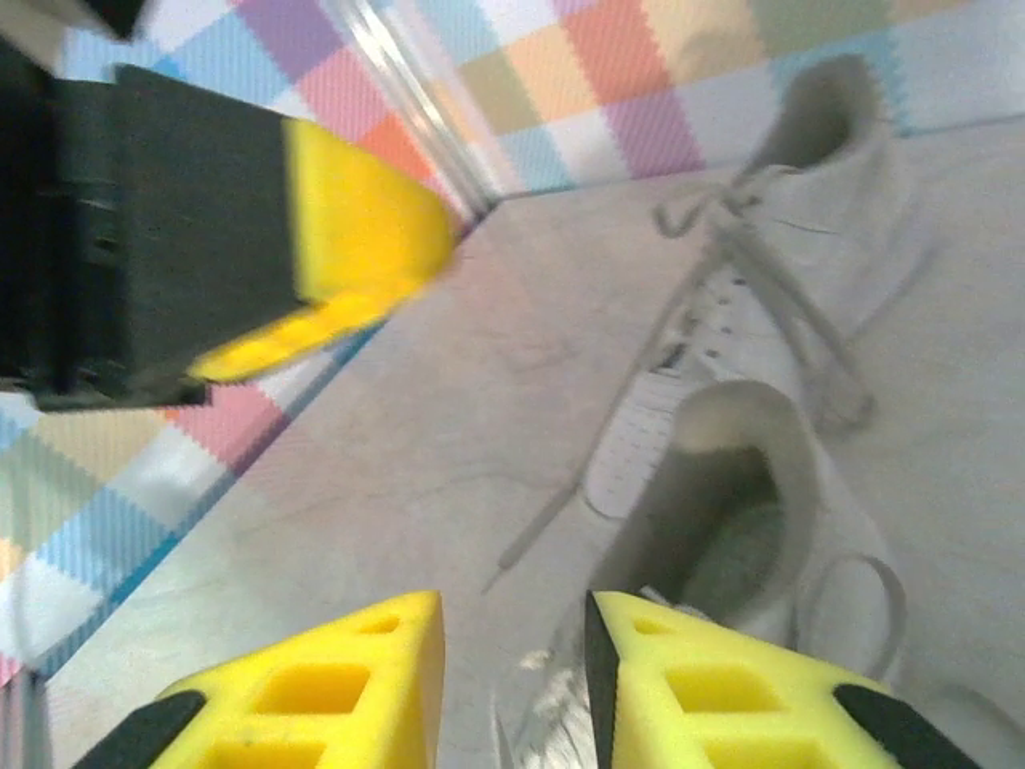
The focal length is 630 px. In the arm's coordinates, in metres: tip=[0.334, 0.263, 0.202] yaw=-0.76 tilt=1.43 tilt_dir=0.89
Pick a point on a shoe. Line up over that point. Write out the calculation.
Shoe: at (812, 236)
Spot straight below the gripper: below the picture
Gap right in the picture ~ 0.108 m
Gap up in the picture ~ 0.227 m
Picture right, in the arm's axes = (cos(yaw), sin(yaw)) = (cos(-0.76), sin(-0.76)) = (0.725, -0.689)
Picture up, in the arm's axes = (-sin(yaw), cos(yaw)) = (0.689, 0.725)
Move = gap right * picture right + gap up * picture up = 0.108 * (0.725, -0.689) + 0.227 * (0.689, 0.725) = (0.235, 0.090) m
Target = tip + move = (0.334, 0.263) + (0.235, 0.090) = (0.569, 0.353) m
Distance to move = sqrt(0.235**2 + 0.090**2) = 0.252 m
Already lined up (within 0.02 m)? 0.252 >= 0.02, so no
